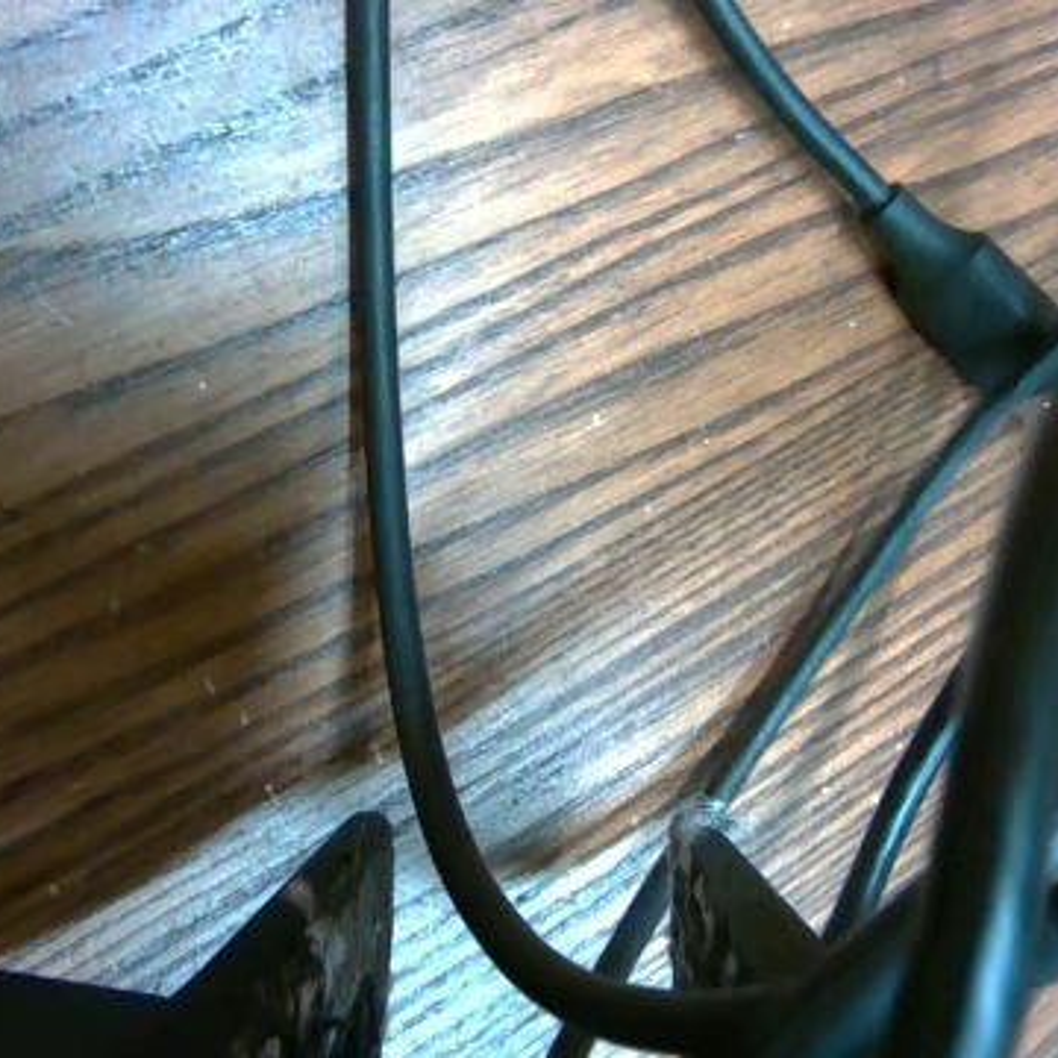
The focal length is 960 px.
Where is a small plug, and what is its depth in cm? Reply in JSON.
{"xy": [985, 312], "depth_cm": 13.4}
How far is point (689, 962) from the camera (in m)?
0.086
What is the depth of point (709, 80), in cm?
11.8
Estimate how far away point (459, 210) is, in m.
0.109
